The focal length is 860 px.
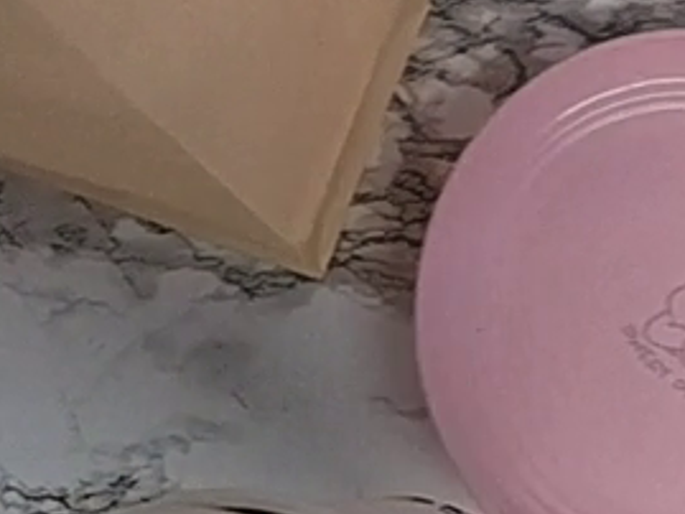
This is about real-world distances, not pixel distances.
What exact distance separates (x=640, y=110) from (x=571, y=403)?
10.5 cm

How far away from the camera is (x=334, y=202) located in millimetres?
283

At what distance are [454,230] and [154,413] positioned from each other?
0.128 metres

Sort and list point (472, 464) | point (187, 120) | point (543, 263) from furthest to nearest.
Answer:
point (543, 263) → point (472, 464) → point (187, 120)

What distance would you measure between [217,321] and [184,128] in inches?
6.51

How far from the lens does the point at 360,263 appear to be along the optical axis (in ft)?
0.999

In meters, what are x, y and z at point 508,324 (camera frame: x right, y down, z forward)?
(0.056, 0.022, 0.284)

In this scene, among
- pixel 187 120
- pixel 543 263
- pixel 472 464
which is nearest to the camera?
pixel 187 120

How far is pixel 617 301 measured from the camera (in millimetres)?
283

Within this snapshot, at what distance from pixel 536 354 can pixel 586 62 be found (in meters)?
0.101

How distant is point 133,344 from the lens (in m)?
0.312

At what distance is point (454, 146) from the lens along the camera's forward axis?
1.004 ft

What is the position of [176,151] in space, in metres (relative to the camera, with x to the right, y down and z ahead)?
(-0.031, -0.020, 0.158)

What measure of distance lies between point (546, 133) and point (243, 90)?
14.5 cm

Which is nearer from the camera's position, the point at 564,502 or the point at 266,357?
the point at 564,502

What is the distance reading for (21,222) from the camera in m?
0.327

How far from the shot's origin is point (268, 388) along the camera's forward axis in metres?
0.302

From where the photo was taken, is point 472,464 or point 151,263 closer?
point 472,464

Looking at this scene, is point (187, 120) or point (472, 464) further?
point (472, 464)

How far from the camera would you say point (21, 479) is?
0.311 meters

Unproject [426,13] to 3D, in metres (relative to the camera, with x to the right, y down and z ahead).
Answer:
(0.030, -0.091, 0.314)

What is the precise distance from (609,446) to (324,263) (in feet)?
0.384

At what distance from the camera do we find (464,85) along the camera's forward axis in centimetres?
31.0
